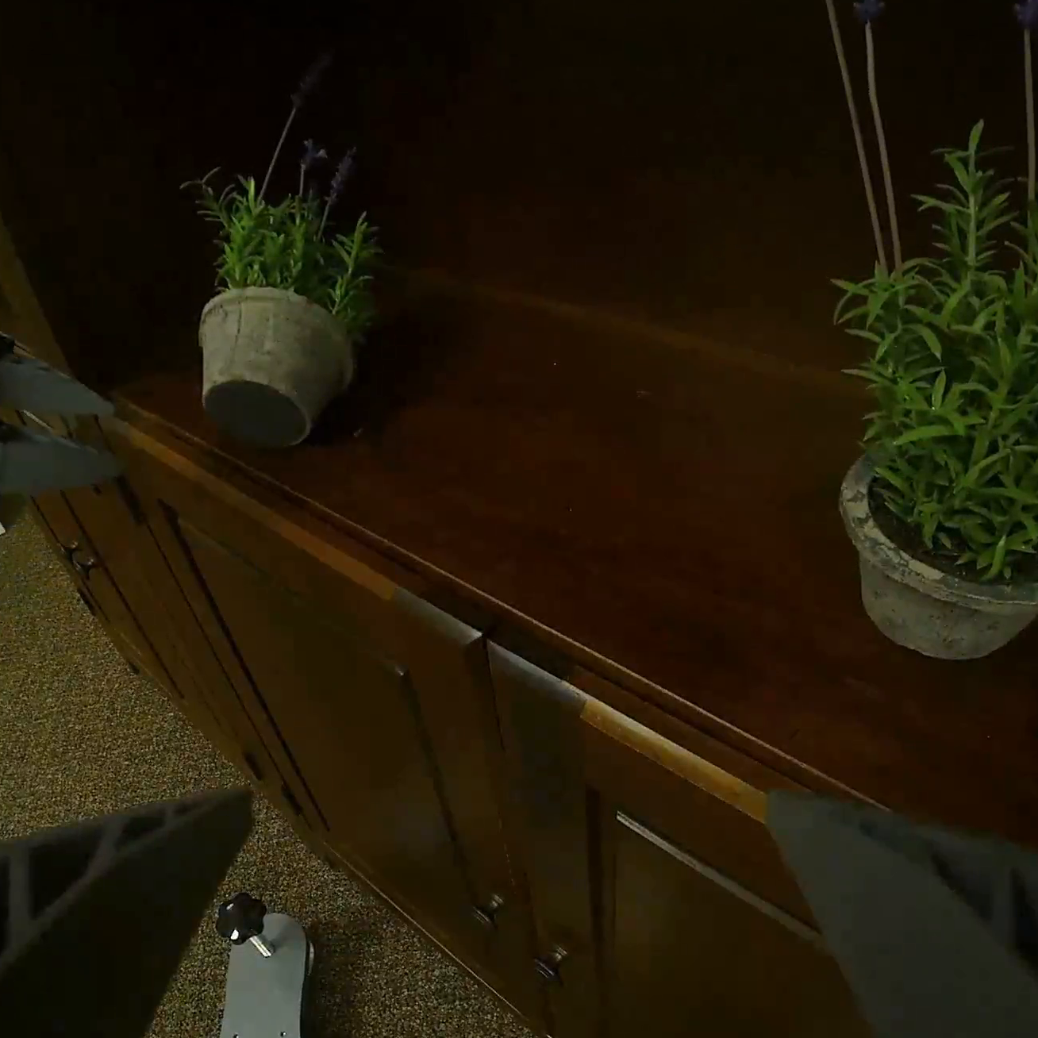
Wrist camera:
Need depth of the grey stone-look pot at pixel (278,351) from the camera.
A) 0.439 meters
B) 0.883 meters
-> A
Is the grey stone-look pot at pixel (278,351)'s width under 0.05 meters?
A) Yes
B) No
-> B
